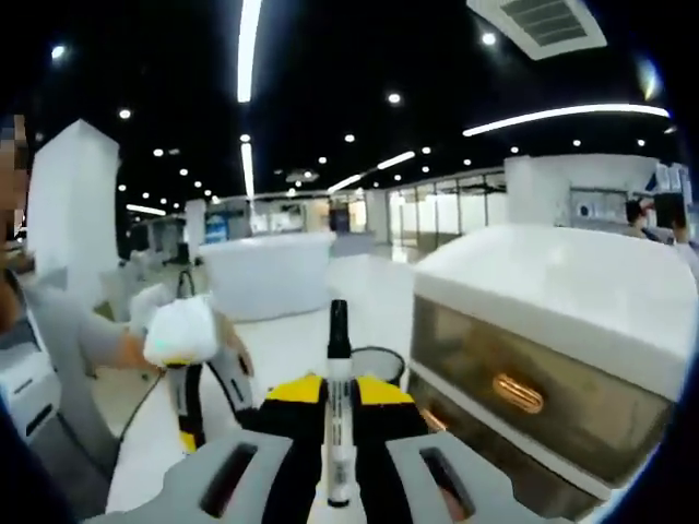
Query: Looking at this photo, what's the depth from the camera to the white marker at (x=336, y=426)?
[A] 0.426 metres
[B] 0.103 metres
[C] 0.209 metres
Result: B
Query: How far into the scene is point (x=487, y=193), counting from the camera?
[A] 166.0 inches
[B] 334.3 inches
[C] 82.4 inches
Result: A
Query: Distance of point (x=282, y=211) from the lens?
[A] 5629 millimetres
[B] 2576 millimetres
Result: A
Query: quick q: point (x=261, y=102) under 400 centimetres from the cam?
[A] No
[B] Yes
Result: B
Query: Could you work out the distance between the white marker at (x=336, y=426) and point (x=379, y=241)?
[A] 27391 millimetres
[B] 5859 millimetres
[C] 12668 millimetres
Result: B
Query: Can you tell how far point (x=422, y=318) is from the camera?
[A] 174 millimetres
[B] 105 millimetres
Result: A
